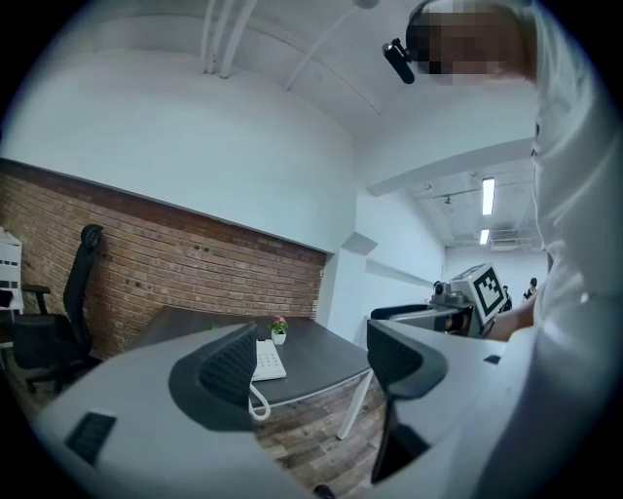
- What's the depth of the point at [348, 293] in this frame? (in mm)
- About 1397 millimeters from the camera.
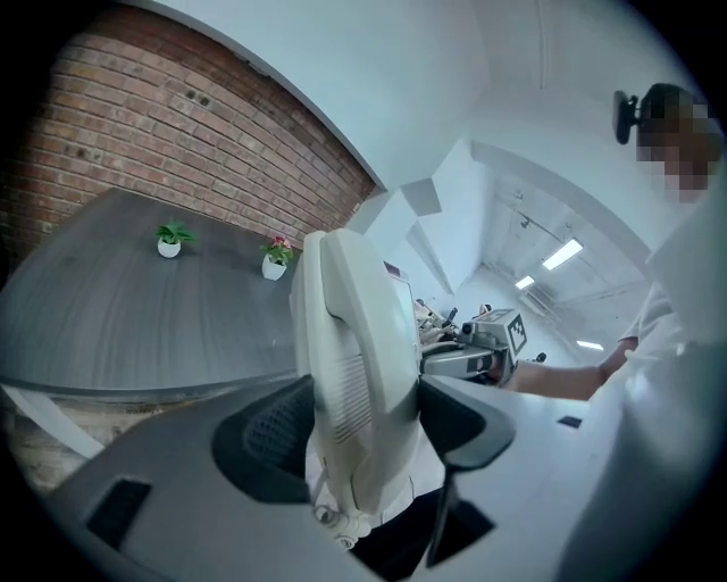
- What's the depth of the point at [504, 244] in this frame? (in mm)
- About 3321 millimeters from the camera.
